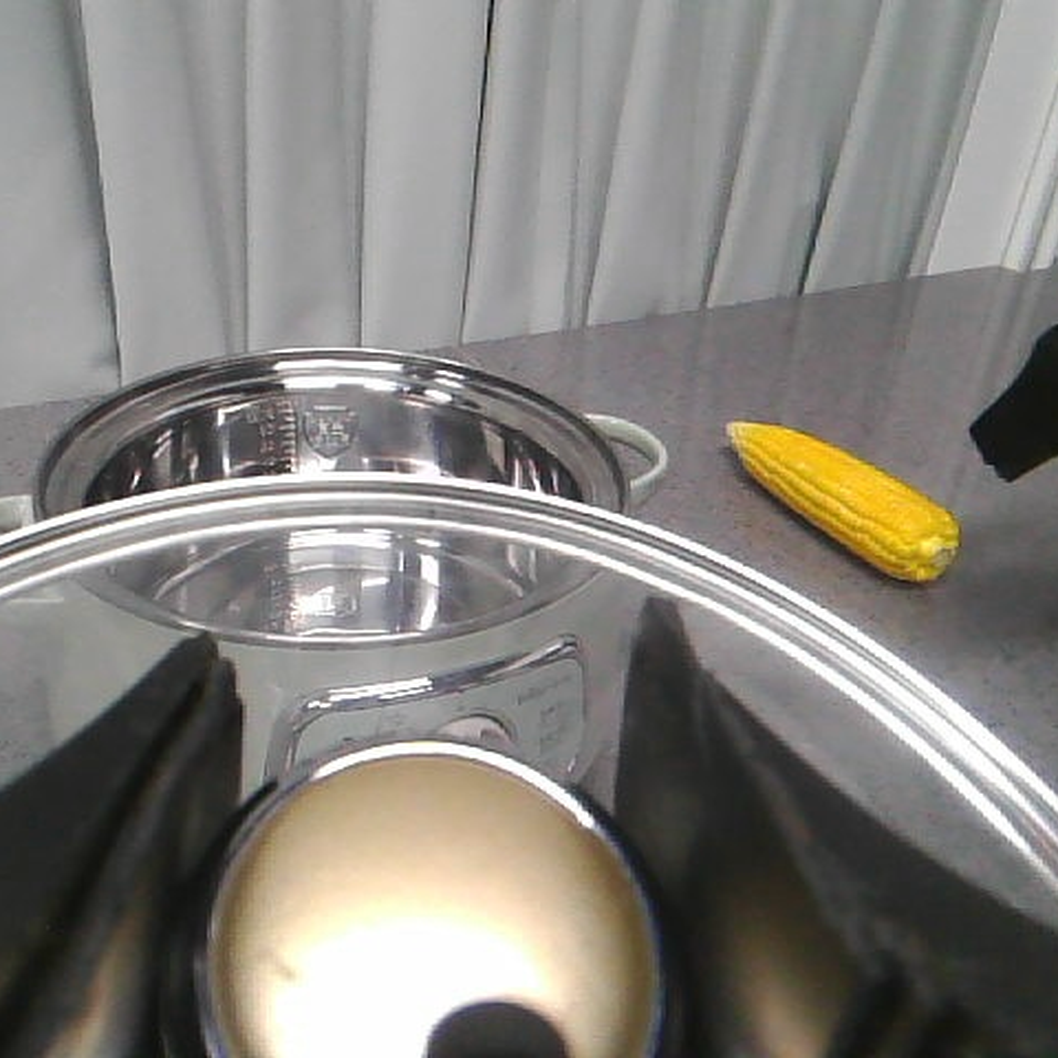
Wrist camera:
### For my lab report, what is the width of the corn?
5.1 centimeters

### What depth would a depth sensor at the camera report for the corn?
64.3 centimeters

